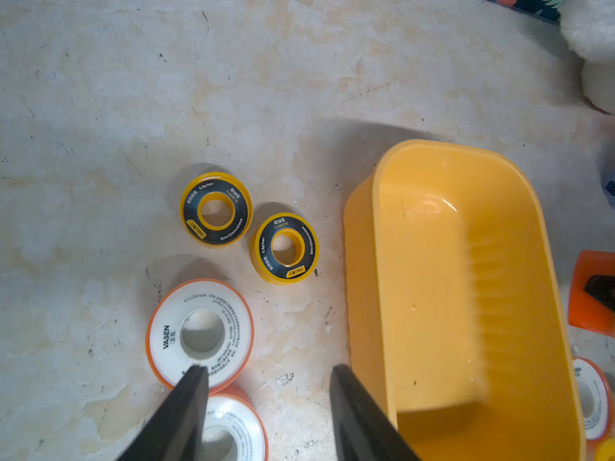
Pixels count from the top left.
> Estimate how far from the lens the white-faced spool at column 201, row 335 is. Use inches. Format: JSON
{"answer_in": 7.5}
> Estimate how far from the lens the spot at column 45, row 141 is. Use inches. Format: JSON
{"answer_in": 6.8}
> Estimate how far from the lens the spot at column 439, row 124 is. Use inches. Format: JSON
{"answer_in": 12.6}
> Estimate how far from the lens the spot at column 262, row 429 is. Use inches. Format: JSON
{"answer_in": 6.8}
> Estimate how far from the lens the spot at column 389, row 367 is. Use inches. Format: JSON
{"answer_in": 6.6}
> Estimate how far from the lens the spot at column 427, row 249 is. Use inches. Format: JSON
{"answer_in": 10.6}
